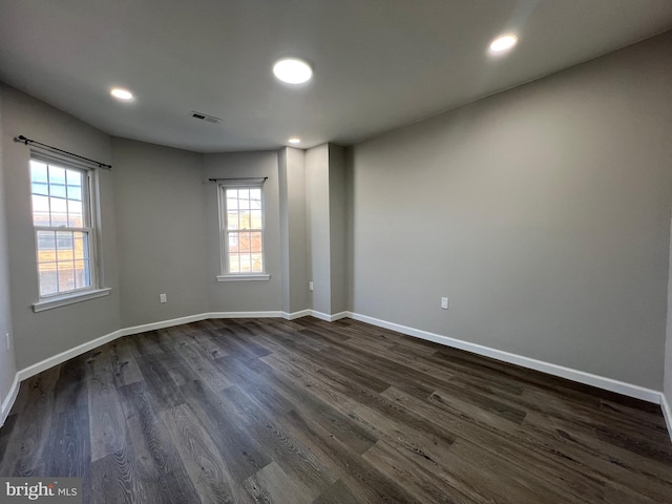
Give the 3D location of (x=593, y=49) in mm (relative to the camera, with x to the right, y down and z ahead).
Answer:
(1870, -1466, 1959)

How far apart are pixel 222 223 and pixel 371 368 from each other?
3.05m

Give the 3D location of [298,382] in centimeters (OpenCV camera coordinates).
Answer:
(-32, 112, 231)

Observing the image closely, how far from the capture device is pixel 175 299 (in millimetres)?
3916

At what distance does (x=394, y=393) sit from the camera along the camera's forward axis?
2.14 metres

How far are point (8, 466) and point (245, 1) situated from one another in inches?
111

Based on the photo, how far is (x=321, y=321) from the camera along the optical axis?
3926 millimetres

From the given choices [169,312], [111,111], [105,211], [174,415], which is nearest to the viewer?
[174,415]

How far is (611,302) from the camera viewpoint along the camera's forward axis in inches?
81.4

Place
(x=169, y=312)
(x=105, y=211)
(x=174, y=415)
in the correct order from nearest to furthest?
(x=174, y=415) < (x=105, y=211) < (x=169, y=312)

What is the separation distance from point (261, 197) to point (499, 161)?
10.3 ft

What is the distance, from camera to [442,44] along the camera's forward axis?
1825 millimetres

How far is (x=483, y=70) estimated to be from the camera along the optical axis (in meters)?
2.15

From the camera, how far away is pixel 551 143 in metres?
2.28

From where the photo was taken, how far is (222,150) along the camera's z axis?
398 centimetres

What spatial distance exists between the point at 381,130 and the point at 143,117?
8.70 ft

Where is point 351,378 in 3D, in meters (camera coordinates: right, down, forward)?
(0.13, 1.11, 2.37)

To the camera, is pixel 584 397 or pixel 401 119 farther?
pixel 401 119

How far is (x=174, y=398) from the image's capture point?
2107 millimetres

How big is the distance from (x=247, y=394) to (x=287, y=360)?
0.61 metres

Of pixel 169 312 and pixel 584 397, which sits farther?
pixel 169 312

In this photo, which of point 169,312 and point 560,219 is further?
point 169,312

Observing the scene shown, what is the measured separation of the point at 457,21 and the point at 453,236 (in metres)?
1.86
